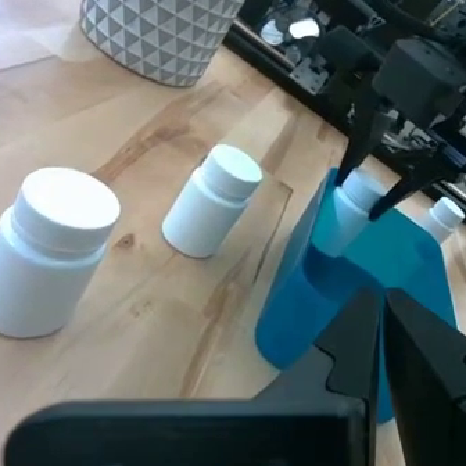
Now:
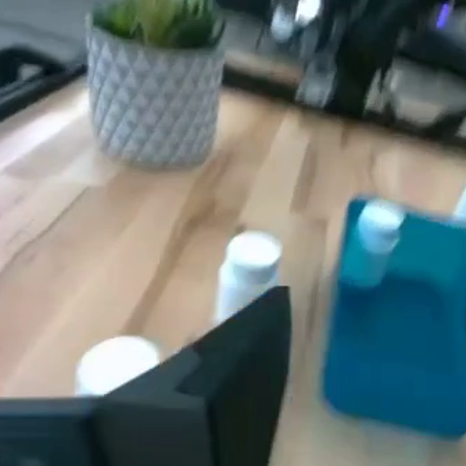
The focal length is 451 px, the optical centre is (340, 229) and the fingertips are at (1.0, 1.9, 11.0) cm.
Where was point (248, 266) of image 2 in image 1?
[229, 174]
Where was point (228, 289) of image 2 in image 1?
[195, 193]
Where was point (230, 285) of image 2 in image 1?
[199, 189]
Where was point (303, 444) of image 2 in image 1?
[222, 376]
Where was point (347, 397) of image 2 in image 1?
[275, 350]
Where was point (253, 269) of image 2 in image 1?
[232, 179]
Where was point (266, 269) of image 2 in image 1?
[247, 186]
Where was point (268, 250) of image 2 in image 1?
[252, 168]
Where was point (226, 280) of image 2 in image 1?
[195, 184]
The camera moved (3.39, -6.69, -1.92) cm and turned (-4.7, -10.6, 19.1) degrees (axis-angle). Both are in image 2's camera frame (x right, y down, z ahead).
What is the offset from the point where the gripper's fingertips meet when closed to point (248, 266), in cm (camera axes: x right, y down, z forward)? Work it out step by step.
In image 1: (229, 174)
Lens distortion: small
Corrected for the turn = (229, 174) rotated by (4.7, 10.6, -19.1) degrees = (295, 164)
Parallax in y = 164 - 266 = -102 px
Pixels from centre = 164 - 229 = -65 px
Depth = (focal length * move down - pixels from centre * move ahead) / parallax = (451 * (-6.69) - (-65) * (-1.92)) / (-102) = (-3017.19 - 124.8) / (-102) = -3141.99 / (-102) = 30.8 cm
Right of the camera = (x - centre x) * depth / focal length = (248 - 340) * 30.8 / 451 = -6.3 cm
Down from the camera = (y - centre y) * depth / focal length = (266 - 229) * 30.8 / 451 = 2.5 cm
Offset = (right, down, depth) - fingertips = (-6.3, 2.5, 30.8) - (1.0, 1.9, 11.0) = (-7.3, 0.6, 19.8) cm
Would the fingertips close on that exact spot? no
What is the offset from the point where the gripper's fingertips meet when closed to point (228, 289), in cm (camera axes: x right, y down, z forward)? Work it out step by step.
In image 1: (195, 193)
Lens distortion: small
Corrected for the turn = (195, 193) rotated by (4.7, 10.6, -19.1) degrees = (271, 193)
Parallax in y = 193 - 289 = -96 px
Pixels from centre = 193 - 229 = -36 px
Depth = (focal length * move down - pixels from centre * move ahead) / parallax = (451 * (-6.69) - (-36) * (-1.92)) / (-96) = (-3017.19 - 69.12) / (-96) = -3086.31 / (-96) = 32.1 cm
Right of the camera = (x - centre x) * depth / focal length = (228 - 340) * 32.1 / 451 = -8.0 cm
Down from the camera = (y - centre y) * depth / focal length = (289 - 229) * 32.1 / 451 = 4.3 cm
Offset = (right, down, depth) - fingertips = (-8.0, 4.3, 32.1) - (1.0, 1.9, 11.0) = (-9.0, 2.4, 21.1) cm
Would the fingertips close on that exact spot? no
